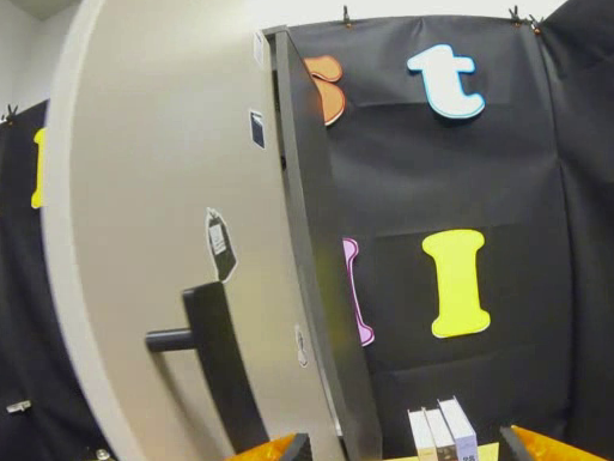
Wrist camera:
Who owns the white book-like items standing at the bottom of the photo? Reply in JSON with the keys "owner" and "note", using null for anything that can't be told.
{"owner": null, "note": "The photo doesn't show who owns them."}
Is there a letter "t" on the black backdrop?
Yes, a letter "t" is on the black backdrop near the top.
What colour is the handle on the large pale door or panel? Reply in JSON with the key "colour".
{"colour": "black"}
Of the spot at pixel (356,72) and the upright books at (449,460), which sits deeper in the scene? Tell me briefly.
The spot at pixel (356,72), it's more distant.
